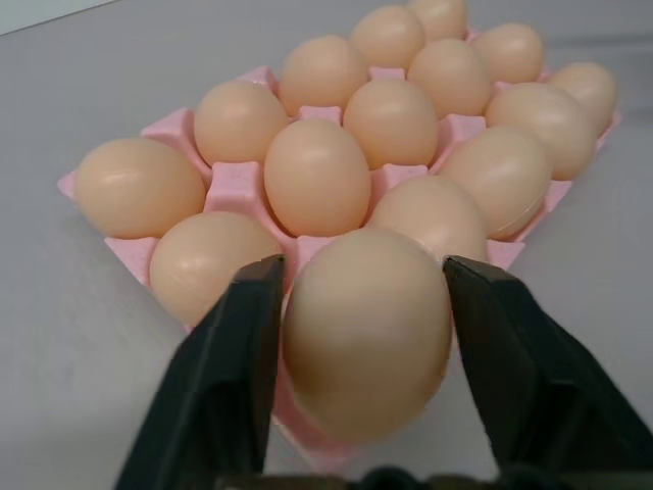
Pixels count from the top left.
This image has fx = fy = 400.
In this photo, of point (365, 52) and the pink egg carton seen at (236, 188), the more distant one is point (365, 52).
